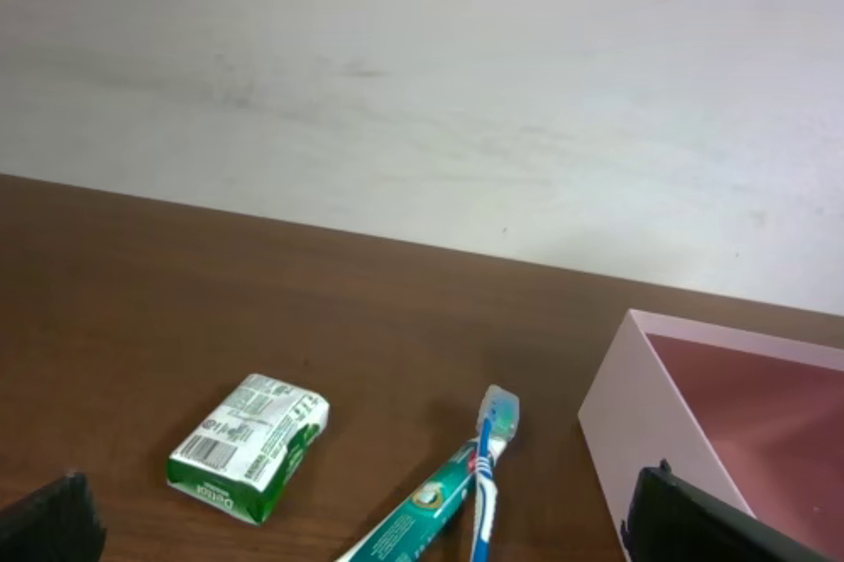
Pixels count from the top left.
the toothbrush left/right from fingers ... right by 3.2 in
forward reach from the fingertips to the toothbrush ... 8.2 in
